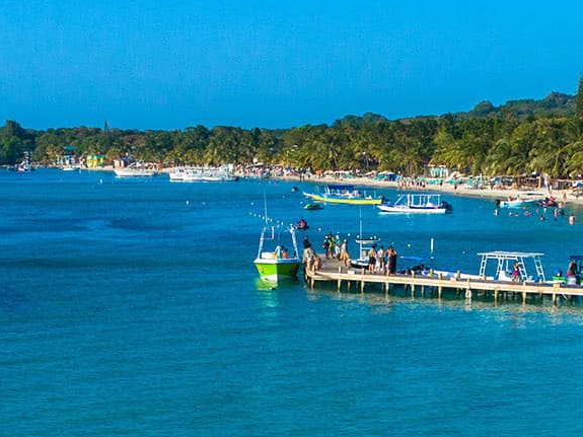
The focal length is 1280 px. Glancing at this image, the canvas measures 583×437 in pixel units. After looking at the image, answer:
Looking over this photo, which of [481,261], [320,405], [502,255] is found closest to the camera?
[320,405]

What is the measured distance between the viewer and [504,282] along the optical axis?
44363 mm

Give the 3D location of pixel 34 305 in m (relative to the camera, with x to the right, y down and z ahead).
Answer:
(-8.68, 2.96, 43.66)

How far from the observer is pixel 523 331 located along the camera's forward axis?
122ft

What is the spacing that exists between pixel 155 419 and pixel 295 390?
12.9 ft

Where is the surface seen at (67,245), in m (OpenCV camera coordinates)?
(-12.14, 1.50, 69.94)

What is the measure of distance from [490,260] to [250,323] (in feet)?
70.7

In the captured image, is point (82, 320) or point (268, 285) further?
point (268, 285)

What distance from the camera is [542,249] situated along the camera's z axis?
206 ft

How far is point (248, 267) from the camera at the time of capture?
57008 mm

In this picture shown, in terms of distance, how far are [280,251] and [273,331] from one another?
12.7 metres

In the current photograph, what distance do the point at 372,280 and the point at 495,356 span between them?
1508cm

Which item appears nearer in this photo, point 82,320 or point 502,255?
point 82,320

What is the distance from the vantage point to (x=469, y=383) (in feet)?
95.5

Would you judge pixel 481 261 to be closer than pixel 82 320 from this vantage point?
No

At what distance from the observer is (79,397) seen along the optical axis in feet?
91.2

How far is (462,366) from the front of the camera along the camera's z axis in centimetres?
3134

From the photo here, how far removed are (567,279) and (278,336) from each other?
483 inches

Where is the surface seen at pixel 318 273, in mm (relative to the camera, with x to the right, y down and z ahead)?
(1056, 2103, 49088)

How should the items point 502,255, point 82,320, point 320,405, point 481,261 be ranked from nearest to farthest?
point 320,405
point 82,320
point 502,255
point 481,261

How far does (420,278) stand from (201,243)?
25654 mm

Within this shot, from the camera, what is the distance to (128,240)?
73809 mm

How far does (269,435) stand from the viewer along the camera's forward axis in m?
24.2
